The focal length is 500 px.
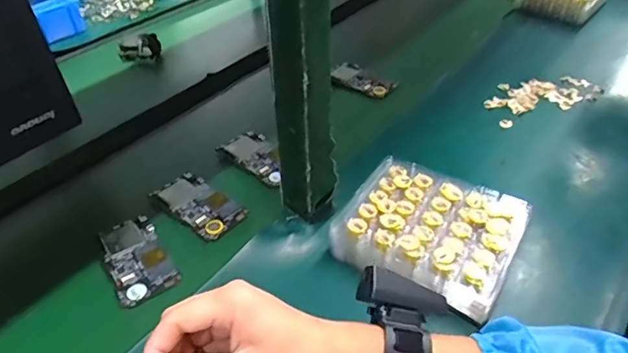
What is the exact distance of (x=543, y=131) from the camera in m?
0.743

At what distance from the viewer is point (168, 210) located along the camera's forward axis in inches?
24.64

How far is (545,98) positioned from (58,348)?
75.2 centimetres

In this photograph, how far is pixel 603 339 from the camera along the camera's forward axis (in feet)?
1.238

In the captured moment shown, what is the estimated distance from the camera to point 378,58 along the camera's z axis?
144.5 cm

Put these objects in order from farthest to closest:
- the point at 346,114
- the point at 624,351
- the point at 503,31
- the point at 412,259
1. the point at 503,31
2. the point at 346,114
3. the point at 412,259
4. the point at 624,351

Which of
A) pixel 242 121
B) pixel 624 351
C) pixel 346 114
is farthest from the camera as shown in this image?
pixel 242 121

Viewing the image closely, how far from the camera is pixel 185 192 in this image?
651 millimetres

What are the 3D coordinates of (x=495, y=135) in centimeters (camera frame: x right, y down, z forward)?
(26.1, -5.8, 72.2)

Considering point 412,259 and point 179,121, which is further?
point 179,121

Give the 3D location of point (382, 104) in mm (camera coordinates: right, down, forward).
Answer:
(109, -115, 803)

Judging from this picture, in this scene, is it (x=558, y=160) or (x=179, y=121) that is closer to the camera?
(x=558, y=160)

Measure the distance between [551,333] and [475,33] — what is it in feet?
3.306

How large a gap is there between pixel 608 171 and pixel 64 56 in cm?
88.7

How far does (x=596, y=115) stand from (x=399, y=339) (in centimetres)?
59.5

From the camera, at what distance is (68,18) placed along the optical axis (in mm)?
1054

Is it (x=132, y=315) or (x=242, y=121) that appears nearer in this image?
(x=132, y=315)

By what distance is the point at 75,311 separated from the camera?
515 millimetres

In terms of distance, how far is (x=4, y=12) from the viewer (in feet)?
1.912

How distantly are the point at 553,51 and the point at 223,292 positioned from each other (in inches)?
41.74

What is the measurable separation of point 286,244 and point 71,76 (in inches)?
22.85

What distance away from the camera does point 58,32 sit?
41.01 inches

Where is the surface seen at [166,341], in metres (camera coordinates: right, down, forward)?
(-0.104, 0.116, 0.355)
